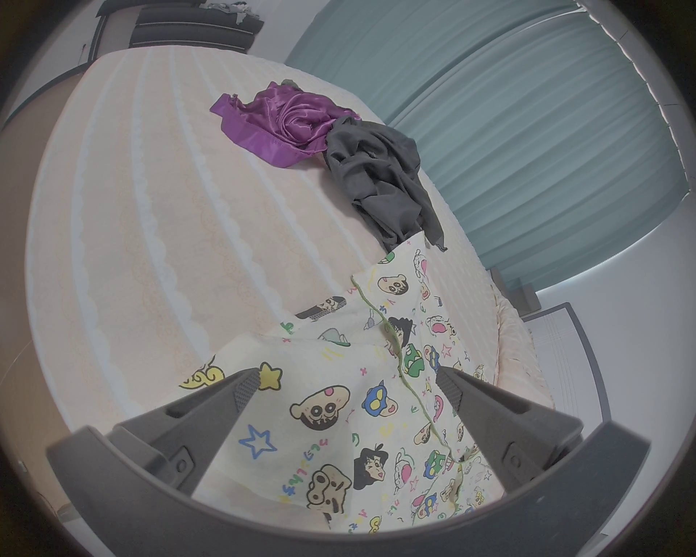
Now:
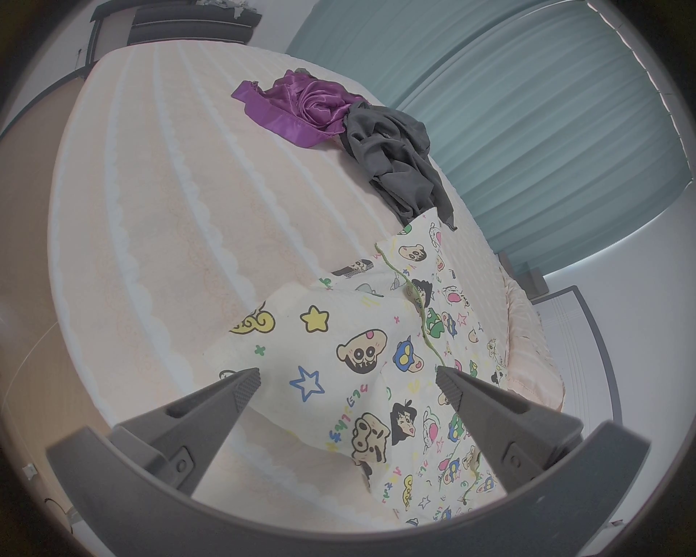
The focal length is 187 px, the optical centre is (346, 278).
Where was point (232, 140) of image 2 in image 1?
[200, 162]
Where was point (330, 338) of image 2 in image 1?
[282, 397]
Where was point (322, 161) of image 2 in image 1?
[300, 183]
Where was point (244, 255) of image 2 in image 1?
[199, 299]
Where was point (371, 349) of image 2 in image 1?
[331, 405]
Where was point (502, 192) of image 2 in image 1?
[495, 208]
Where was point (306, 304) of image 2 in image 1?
[257, 360]
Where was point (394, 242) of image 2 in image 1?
[373, 273]
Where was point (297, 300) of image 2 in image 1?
[249, 355]
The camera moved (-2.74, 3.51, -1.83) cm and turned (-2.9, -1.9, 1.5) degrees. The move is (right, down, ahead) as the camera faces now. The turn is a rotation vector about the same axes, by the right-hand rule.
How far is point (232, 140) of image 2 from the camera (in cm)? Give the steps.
Match in image 1: (200, 162)
Lens distortion: too large to triangulate
Estimated depth ~ 18.8 cm
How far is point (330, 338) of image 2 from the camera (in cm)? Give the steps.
Match in image 1: (282, 397)
Lens distortion: too large to triangulate
Estimated depth ~ 14.5 cm
